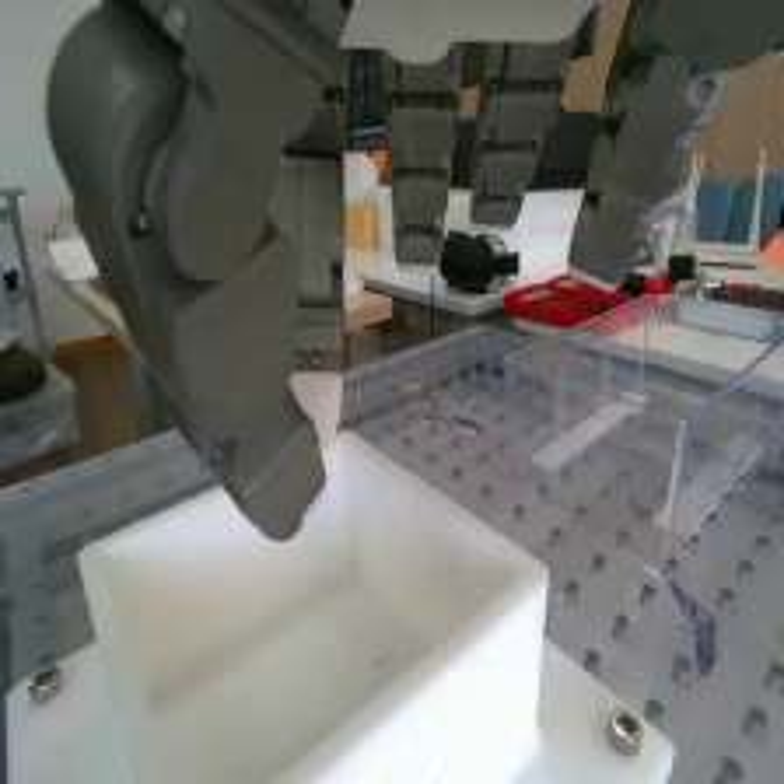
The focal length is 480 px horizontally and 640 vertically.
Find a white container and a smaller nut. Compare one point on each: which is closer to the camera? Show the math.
White container: at (397, 638), depth ~ 18.9 cm
Smaller nut: at (624, 729), depth ~ 16.4 cm
Depths: 16.4 < 18.9
Closer: smaller nut
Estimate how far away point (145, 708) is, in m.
0.12
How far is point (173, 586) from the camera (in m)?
0.17
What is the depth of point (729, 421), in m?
0.26
